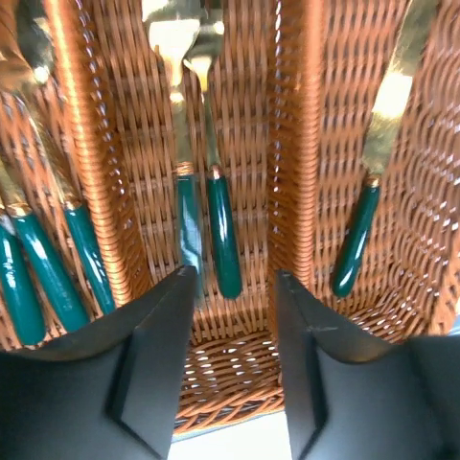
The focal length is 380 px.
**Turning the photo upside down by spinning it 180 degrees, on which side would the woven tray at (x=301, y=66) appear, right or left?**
left

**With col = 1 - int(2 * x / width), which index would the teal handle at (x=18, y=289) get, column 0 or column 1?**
column 1

